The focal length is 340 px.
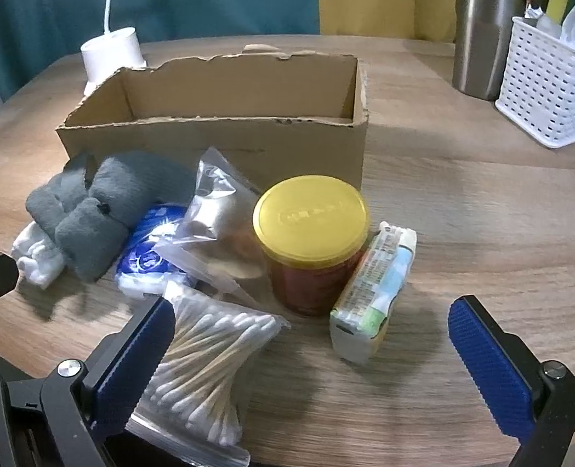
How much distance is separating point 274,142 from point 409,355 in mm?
154

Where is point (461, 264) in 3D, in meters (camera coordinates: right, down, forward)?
(0.116, 0.023, 0.205)

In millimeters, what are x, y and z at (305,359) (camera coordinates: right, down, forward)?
(9, 70, 179)

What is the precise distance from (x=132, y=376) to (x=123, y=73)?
339 mm

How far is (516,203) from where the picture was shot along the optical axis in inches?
9.12

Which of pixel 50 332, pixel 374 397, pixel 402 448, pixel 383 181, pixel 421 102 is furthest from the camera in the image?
pixel 421 102

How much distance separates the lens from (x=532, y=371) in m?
0.061

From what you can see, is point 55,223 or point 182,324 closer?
point 182,324

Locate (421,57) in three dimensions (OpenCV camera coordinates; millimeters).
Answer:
(200, -262, 429)

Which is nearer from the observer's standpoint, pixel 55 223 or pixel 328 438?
pixel 328 438

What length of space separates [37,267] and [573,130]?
51.4 centimetres

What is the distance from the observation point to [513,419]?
0.058 m

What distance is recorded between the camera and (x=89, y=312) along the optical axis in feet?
0.670

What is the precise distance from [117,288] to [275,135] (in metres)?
0.152

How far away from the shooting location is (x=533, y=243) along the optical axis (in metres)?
0.206

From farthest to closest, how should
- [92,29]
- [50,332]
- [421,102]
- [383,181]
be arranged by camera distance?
[92,29], [421,102], [383,181], [50,332]

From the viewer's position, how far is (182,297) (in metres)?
0.172

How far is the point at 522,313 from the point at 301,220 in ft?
0.511

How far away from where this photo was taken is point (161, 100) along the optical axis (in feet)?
1.083

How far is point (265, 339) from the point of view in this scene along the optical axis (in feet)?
0.539

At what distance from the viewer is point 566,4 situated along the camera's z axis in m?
0.187

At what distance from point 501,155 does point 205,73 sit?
0.994 feet

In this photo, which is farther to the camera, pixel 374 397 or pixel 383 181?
pixel 383 181
